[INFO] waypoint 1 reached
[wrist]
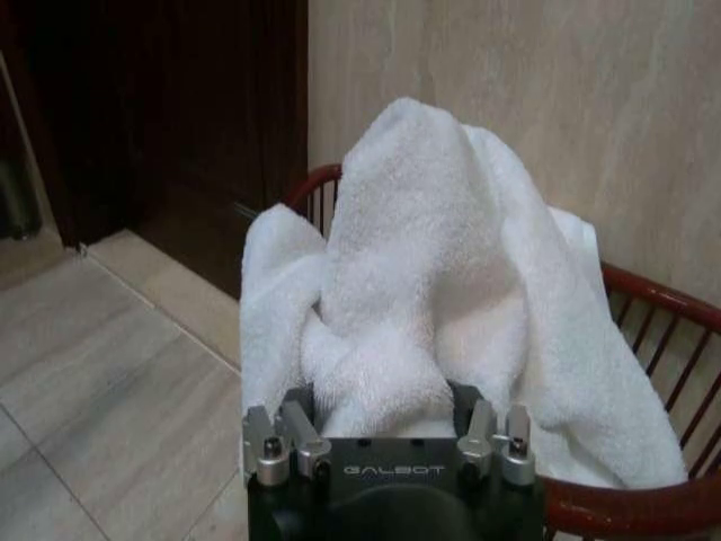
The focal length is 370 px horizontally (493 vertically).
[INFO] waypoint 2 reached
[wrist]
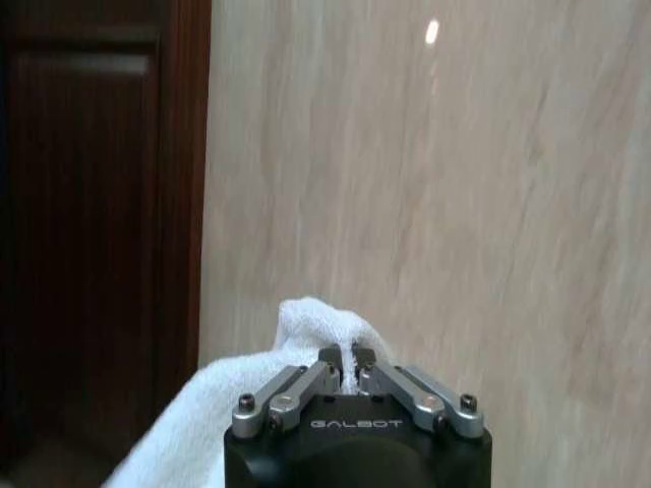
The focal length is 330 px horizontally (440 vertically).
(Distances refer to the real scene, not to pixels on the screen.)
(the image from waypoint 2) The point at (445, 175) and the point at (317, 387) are 0.222 meters apart.
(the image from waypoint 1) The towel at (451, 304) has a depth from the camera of 0.224 meters.
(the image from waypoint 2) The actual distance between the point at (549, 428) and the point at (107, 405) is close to 0.766 meters.
